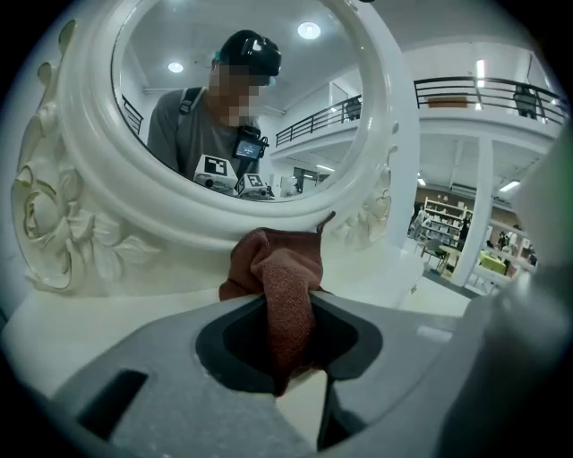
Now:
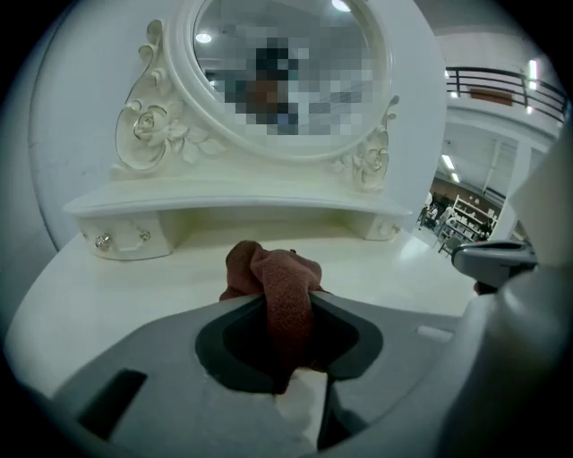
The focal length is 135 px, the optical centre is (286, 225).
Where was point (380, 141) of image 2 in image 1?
[383, 183]
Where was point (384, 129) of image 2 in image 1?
[387, 167]
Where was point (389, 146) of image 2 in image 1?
[390, 185]
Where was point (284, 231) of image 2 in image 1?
hidden
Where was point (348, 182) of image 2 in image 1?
[354, 243]
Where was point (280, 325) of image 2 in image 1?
on the gripper
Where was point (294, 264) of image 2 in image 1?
on the gripper
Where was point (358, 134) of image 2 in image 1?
[367, 183]
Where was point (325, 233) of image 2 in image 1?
hidden
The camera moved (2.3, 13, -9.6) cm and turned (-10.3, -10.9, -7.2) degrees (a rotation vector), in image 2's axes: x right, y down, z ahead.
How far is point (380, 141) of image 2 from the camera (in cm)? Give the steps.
Same point in image 1: (383, 183)
Lens distortion: too large to triangulate
Estimated depth ≈ 30.1 cm
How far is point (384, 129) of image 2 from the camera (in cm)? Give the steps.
Same point in image 1: (387, 167)
Lens distortion: too large to triangulate
Estimated depth ≈ 28.1 cm
